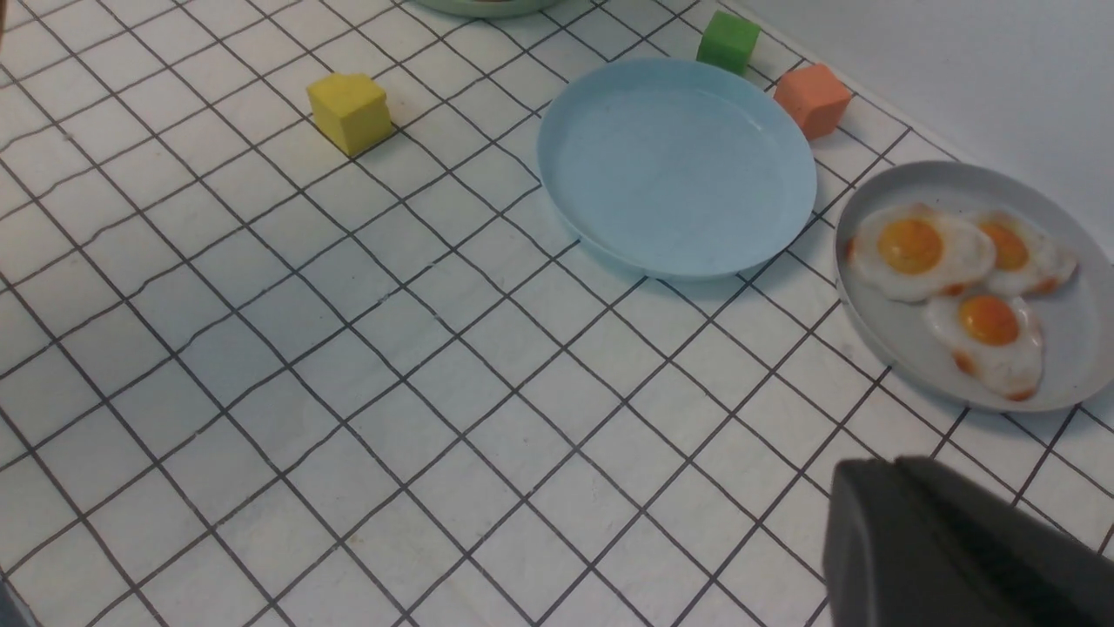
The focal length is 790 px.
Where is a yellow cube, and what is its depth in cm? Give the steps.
Position in the image: (345, 94)
Edge pixels: (318, 127), (385, 94)
Size in the image = √((385 − 318)² + (127 − 94)²) = 75 px
Actual size ≈ 5.1 cm
Distance from the camera = focal length × actual size / size in the image = 790 × 5.1 / 75 = 53.7 cm
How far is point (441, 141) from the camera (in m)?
0.54
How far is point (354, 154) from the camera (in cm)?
52.1
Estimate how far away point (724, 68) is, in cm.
57.4
